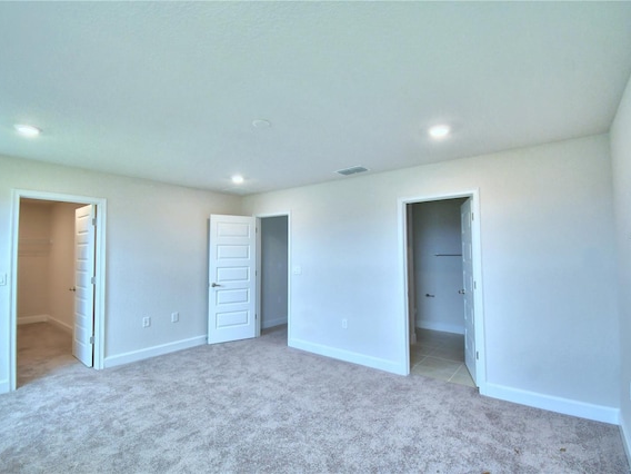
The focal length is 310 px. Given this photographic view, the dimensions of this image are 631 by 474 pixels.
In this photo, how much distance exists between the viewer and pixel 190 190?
4.97 meters

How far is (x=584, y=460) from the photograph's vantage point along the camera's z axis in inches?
86.3

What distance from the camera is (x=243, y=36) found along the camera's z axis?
147cm

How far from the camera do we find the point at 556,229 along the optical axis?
2896 mm

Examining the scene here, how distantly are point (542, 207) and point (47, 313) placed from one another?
894 centimetres

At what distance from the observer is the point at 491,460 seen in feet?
7.19

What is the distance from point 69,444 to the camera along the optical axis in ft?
7.73

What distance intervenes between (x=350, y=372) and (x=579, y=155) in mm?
3246

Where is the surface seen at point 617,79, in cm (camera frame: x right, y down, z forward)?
(179, -94, 187)

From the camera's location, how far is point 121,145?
297cm

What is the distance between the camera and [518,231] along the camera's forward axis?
307 cm

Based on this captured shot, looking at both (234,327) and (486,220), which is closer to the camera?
(486,220)

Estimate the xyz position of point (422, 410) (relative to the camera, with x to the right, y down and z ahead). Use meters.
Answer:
(0.99, 1.60, 2.89)

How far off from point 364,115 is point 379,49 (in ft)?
2.56

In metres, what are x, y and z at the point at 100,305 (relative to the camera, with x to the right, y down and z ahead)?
(-2.75, 0.87, 3.93)

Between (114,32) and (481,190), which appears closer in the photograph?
(114,32)

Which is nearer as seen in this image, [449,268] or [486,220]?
[486,220]

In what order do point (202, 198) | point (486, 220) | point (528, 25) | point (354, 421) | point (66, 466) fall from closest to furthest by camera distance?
point (528, 25) < point (66, 466) < point (354, 421) < point (486, 220) < point (202, 198)

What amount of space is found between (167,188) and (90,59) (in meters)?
3.20

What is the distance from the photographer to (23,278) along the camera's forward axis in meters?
6.44

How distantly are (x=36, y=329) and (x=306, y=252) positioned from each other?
5537 millimetres

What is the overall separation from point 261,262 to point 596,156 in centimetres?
494

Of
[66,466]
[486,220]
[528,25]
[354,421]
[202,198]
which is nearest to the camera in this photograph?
[528,25]
